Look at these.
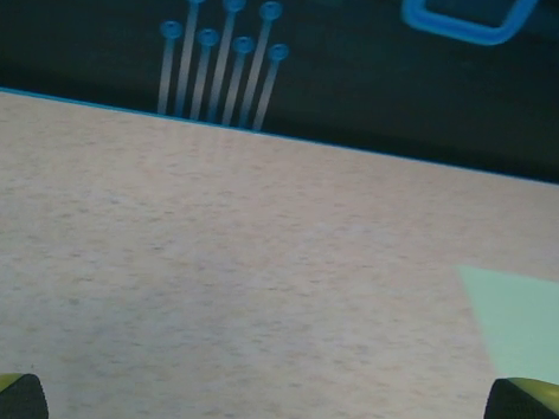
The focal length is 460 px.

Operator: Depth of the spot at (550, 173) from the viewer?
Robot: 26.0 inches.
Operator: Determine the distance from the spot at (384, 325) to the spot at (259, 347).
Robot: 4.3 inches.
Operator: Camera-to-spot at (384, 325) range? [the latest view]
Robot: 14.6 inches.
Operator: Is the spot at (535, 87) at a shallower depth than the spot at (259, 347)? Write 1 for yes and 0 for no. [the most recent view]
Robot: 0
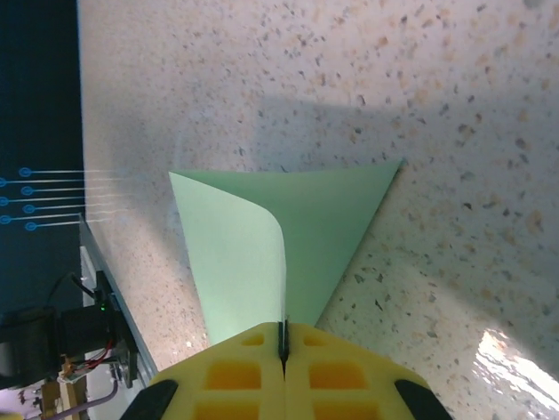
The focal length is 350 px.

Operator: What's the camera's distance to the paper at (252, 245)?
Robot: 4.7 inches.
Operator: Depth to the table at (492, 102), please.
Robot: 3.5 inches.
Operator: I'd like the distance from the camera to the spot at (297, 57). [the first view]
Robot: 19.9 inches.
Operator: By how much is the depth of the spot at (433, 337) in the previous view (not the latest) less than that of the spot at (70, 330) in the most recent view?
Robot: 2.7 inches.
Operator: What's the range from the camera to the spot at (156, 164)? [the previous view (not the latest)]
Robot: 17.5 inches.
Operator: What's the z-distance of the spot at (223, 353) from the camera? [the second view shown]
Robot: 2.9 inches.
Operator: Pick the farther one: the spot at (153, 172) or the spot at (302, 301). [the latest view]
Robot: The spot at (153, 172).
